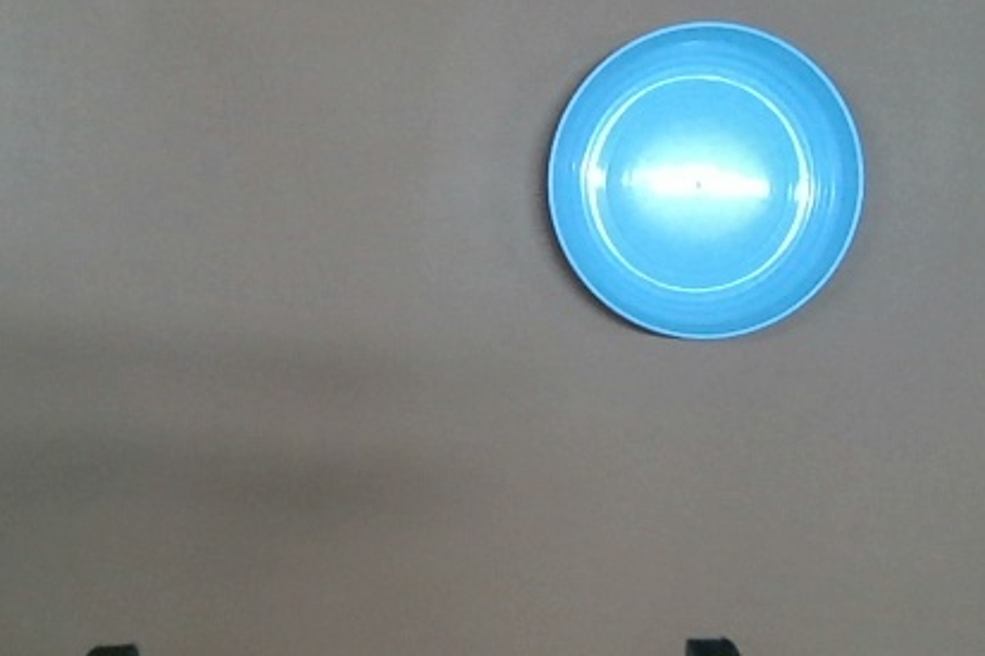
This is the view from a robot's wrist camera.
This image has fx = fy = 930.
> Depth to the blue plate, please. Answer in m.
0.592 m
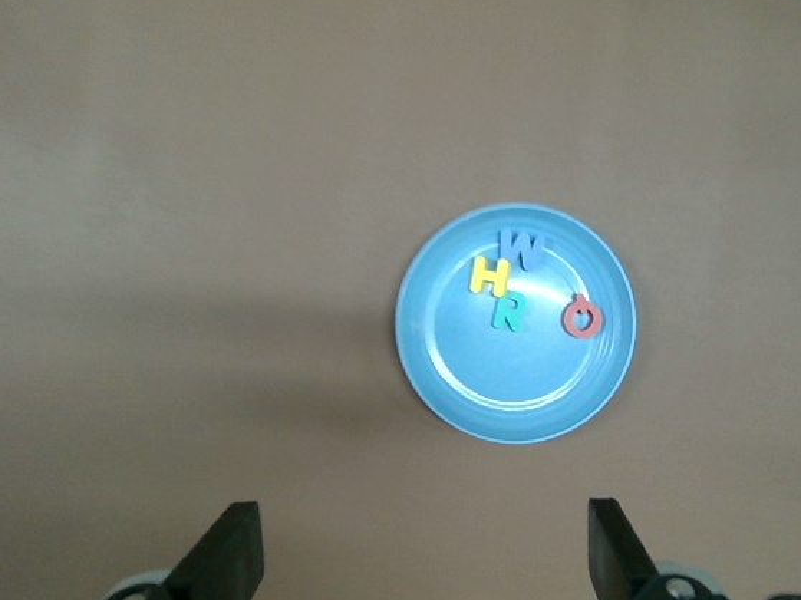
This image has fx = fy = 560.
> Depth to the blue plate, please. Answer in m.
0.473 m
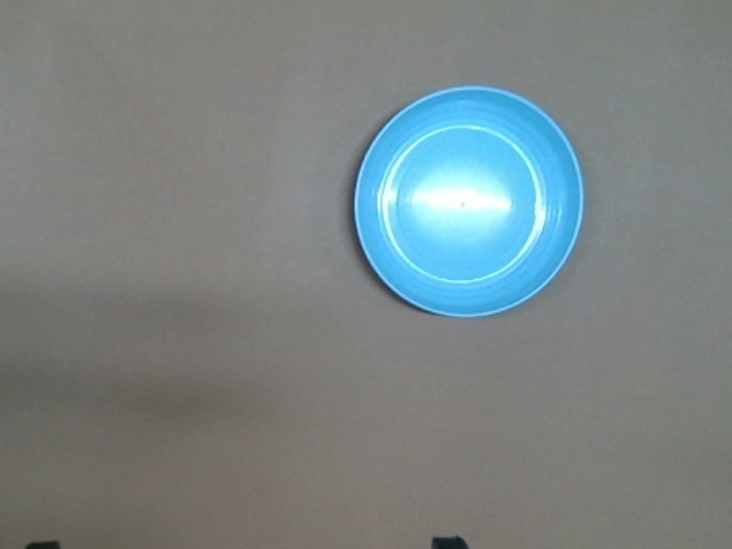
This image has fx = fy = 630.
> Depth to the blue plate, please. Answer in m.
0.555 m
